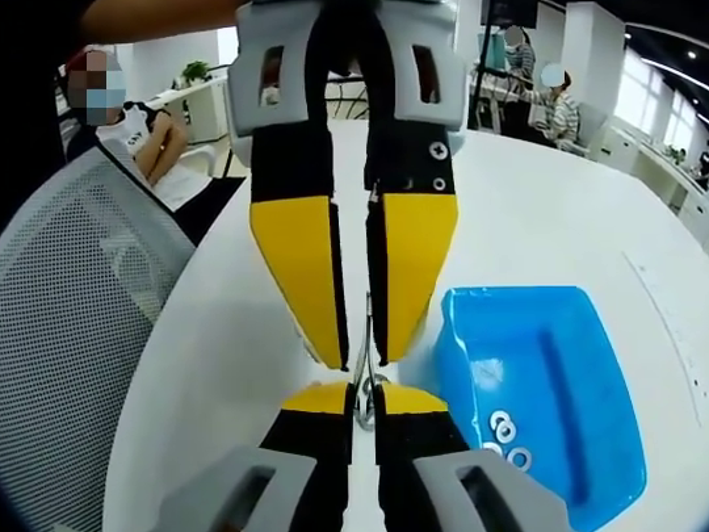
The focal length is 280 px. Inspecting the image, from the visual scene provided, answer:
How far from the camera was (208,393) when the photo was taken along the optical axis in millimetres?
161

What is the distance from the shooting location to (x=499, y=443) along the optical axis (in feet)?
0.43

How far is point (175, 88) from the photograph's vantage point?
2.42m

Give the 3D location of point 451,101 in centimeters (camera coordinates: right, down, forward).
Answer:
(2.9, -5.0, 7.0)

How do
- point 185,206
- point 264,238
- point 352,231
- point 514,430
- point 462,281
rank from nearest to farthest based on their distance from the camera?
point 264,238 < point 514,430 < point 462,281 < point 352,231 < point 185,206

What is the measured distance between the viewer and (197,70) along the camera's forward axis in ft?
7.96

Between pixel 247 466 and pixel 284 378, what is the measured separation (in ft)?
0.43

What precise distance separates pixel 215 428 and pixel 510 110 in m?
2.43

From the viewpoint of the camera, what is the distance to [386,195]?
0.229ft

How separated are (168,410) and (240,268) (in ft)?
0.48

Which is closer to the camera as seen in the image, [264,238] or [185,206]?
[264,238]

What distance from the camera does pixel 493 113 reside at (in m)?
1.75

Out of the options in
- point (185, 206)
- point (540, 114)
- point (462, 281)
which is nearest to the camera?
point (462, 281)

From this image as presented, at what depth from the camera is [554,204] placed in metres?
0.35

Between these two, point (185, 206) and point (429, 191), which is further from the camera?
point (185, 206)

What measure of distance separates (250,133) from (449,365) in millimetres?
150

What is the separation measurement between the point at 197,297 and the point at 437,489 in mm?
240

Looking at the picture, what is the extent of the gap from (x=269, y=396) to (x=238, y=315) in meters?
0.07

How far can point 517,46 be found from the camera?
1.15 meters

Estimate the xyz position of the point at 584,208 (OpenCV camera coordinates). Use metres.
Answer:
(0.397, -0.098, 0.350)

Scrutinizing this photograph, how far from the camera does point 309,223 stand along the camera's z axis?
67mm

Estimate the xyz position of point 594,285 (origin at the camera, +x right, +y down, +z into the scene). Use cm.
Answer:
(27.1, 2.5, 22.8)

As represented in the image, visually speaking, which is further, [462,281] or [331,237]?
[462,281]
